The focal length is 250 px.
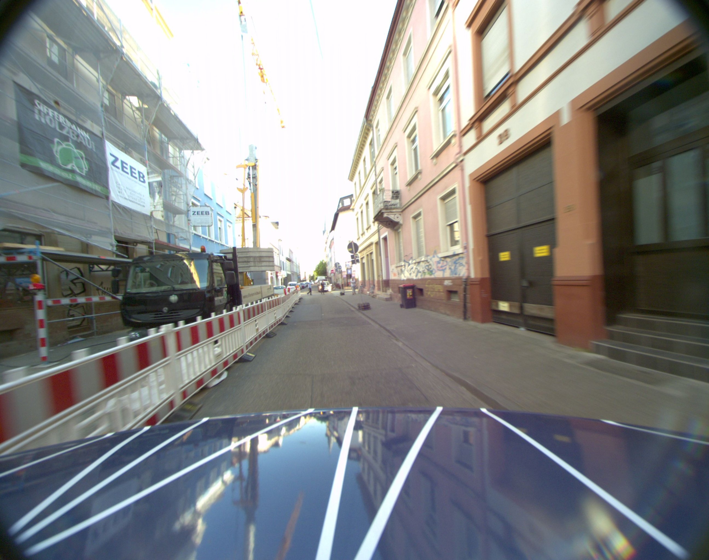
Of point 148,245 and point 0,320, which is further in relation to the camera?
point 148,245

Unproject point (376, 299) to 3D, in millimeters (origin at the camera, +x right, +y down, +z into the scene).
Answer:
(1405, 1107, 16798)

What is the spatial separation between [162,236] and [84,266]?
19.5ft

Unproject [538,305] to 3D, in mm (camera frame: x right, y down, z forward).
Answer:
(3734, 466, 5102)

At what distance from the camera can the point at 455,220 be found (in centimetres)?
776

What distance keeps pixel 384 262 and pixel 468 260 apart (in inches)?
365

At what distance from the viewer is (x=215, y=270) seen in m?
7.45

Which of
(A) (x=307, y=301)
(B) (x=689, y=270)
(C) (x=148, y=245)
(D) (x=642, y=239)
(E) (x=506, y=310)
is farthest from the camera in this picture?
(A) (x=307, y=301)

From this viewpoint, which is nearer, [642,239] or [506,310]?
[642,239]

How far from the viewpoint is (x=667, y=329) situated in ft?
11.5

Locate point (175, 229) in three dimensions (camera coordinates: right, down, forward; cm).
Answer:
(-877, -257, 1211)

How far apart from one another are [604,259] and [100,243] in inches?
558

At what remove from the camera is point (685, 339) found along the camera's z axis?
3193mm

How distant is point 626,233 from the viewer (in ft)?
12.6

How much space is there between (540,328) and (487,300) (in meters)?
1.50

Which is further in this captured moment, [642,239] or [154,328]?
[154,328]

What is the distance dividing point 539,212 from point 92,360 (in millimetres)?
10783

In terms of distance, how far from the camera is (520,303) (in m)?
5.57

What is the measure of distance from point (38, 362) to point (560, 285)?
11699 millimetres

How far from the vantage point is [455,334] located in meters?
6.47

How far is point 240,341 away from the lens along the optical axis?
16.5 feet

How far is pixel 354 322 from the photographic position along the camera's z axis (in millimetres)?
9869

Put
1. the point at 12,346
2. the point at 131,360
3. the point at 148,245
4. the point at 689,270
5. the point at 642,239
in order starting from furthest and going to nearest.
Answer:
the point at 148,245
the point at 12,346
the point at 642,239
the point at 689,270
the point at 131,360
